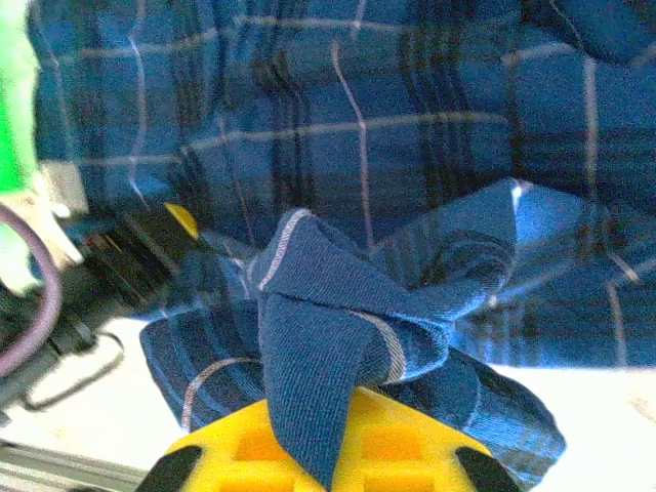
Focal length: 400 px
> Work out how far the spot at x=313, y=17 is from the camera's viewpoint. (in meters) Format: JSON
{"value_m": 0.306}
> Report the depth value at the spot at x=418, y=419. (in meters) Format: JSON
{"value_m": 0.072}
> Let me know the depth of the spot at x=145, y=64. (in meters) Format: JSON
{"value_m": 0.378}
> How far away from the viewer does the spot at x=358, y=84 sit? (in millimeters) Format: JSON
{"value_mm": 290}
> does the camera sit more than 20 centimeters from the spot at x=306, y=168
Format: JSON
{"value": true}
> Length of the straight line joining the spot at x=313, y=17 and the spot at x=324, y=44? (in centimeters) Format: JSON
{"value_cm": 2.3}
